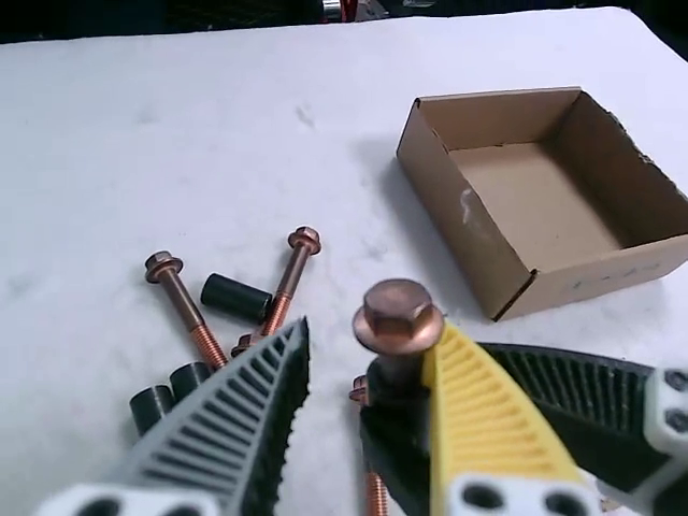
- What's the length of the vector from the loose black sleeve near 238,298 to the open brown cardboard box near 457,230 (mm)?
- 140 mm.
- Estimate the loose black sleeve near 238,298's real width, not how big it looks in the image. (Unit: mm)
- 17 mm.
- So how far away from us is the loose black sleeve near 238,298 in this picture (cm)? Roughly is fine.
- 25 cm.
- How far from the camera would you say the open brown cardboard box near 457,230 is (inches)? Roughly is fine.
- 12 in.
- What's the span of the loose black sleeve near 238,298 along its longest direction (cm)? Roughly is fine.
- 4 cm.
